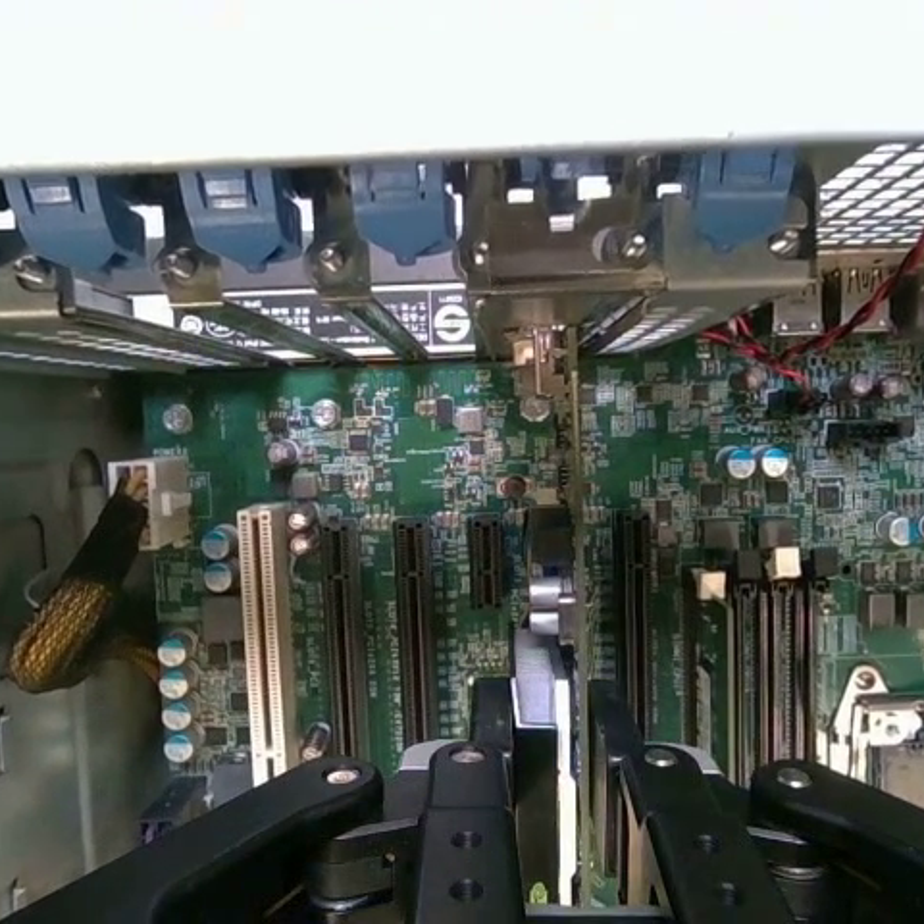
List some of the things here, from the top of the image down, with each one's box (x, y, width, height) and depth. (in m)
blue plastic clip: [680, 148, 115, 104], 0.088 m
blue plastic clip: [350, 160, 106, 106], 0.090 m
blue plastic clip: [179, 167, 123, 104], 0.089 m
blue plastic clip: [4, 175, 140, 100], 0.090 m
cylindrical capacitor: [716, 447, 41, 34], 0.211 m
cylindrical capacitor: [753, 447, 38, 32], 0.208 m
black expansion slot: [612, 510, 41, 229], 0.211 m
cylindrical capacitor: [876, 512, 35, 35], 0.208 m
black expansion slot: [466, 514, 38, 94], 0.211 m
black expansion slot: [393, 518, 46, 229], 0.211 m
black expansion slot: [320, 520, 50, 238], 0.211 m
cylindrical capacitor: [200, 524, 37, 36], 0.209 m
cylindrical capacitor: [202, 558, 37, 37], 0.209 m
cylindrical capacitor: [156, 628, 42, 40], 0.211 m
cylindrical capacitor: [158, 660, 40, 41], 0.210 m
cylindrical capacitor: [164, 724, 40, 40], 0.211 m

